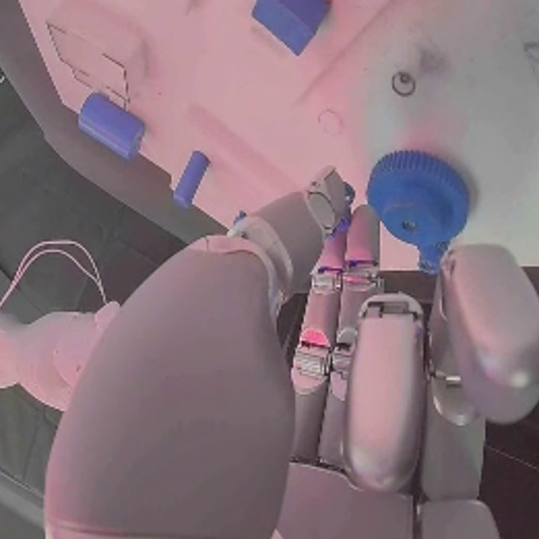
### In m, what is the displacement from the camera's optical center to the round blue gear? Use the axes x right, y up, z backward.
(0.080, 0.042, -0.129)

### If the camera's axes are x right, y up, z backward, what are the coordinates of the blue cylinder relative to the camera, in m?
(-0.056, 0.085, -0.213)

